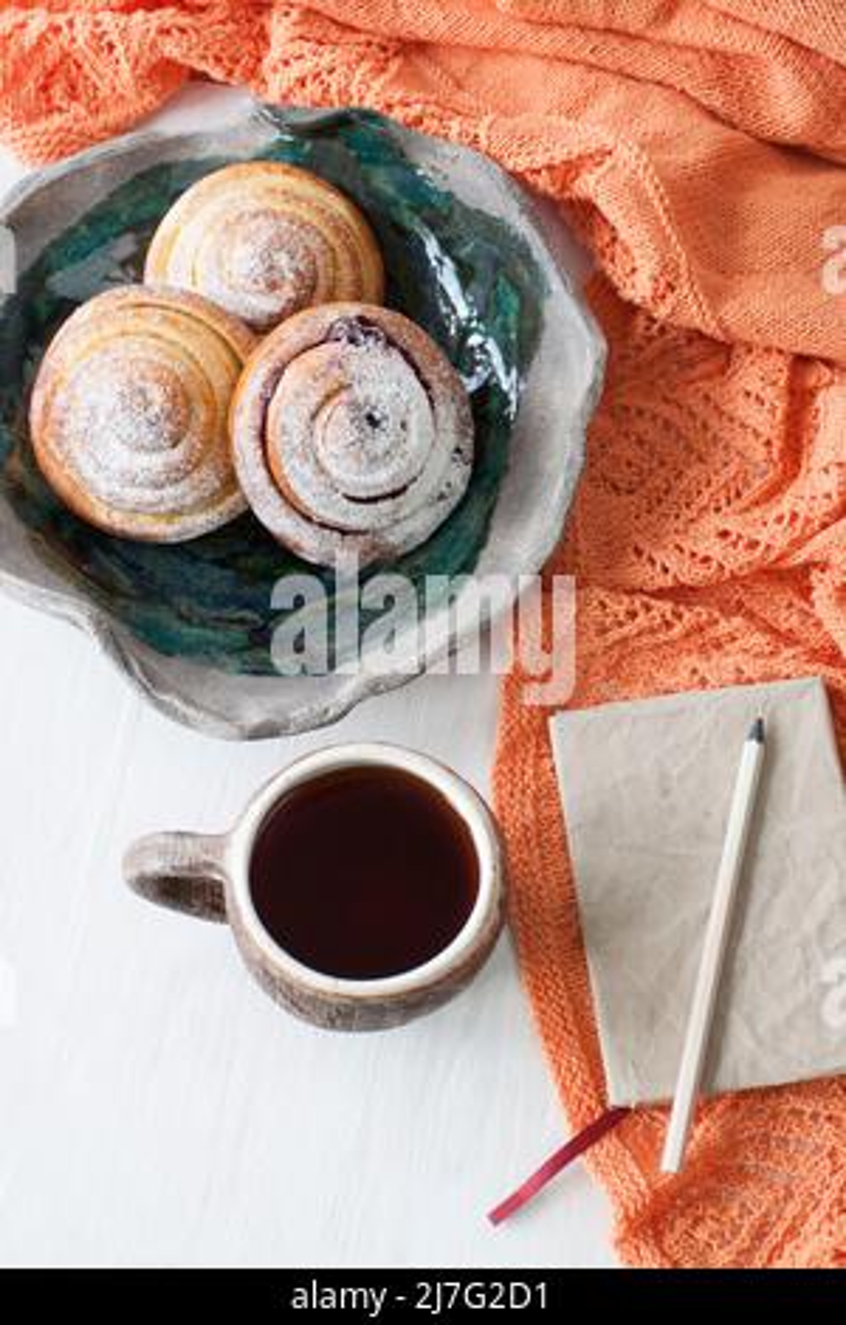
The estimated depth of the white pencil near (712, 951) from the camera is 111.0 centimeters.
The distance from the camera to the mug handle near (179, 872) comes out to 106.7 centimeters.
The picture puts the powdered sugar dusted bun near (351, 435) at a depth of 112.0 centimeters.
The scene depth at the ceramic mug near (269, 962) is 105.0 centimeters.
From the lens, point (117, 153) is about 116.6 centimeters away.
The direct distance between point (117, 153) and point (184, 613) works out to 17.5 centimeters.
